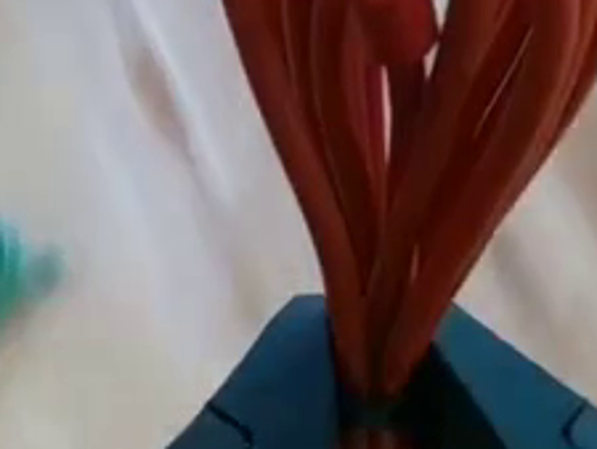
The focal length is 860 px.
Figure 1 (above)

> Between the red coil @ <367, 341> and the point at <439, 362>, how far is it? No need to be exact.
Approx. 8 mm
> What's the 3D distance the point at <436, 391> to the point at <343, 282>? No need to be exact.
Approx. 14 mm
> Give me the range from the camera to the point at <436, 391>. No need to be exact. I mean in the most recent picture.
Approx. 85 mm
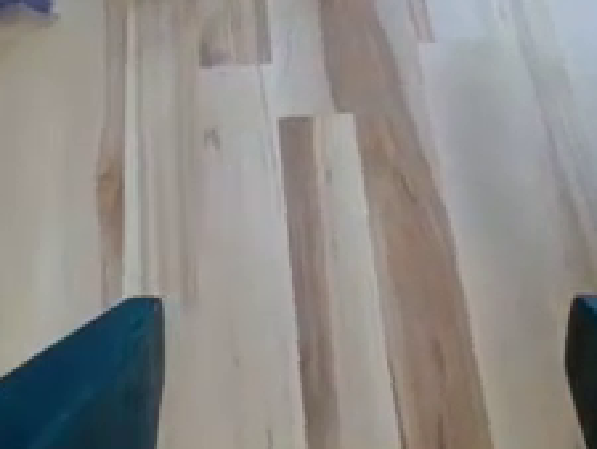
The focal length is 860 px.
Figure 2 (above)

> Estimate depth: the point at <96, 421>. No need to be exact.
Approx. 80 mm
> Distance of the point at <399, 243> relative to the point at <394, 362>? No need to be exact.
Approx. 66 mm
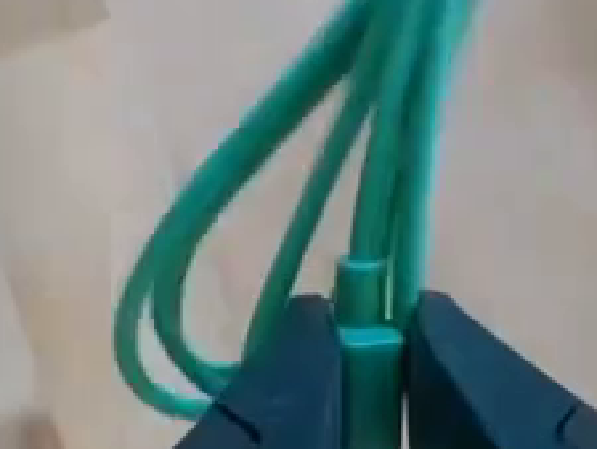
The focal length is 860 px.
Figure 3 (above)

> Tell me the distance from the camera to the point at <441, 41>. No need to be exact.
Approx. 95 mm
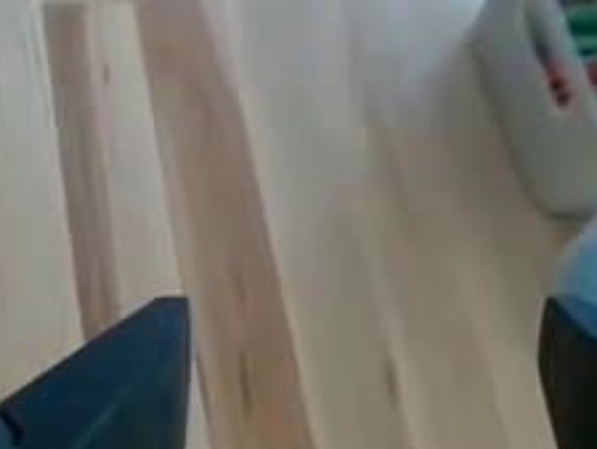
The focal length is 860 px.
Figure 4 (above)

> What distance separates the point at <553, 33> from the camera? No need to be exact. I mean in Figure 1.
Approx. 73 mm
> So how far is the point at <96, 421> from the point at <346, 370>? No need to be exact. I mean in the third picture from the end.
Approx. 353 mm
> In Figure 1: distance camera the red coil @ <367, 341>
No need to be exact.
Approx. 89 mm
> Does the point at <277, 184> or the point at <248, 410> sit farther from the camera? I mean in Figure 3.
The point at <277, 184>
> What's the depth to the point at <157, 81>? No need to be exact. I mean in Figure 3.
Approx. 153 mm
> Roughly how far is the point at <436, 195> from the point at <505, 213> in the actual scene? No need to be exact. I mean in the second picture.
Approx. 39 mm
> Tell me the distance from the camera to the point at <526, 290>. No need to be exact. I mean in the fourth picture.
Approx. 416 mm
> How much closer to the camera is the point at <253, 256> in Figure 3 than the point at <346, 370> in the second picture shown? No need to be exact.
273 mm
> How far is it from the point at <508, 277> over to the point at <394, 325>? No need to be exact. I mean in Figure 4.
Approx. 65 mm
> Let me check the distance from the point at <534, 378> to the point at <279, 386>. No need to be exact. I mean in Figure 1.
Approx. 24 mm
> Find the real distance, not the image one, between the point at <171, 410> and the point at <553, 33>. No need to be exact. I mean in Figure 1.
Approx. 289 mm
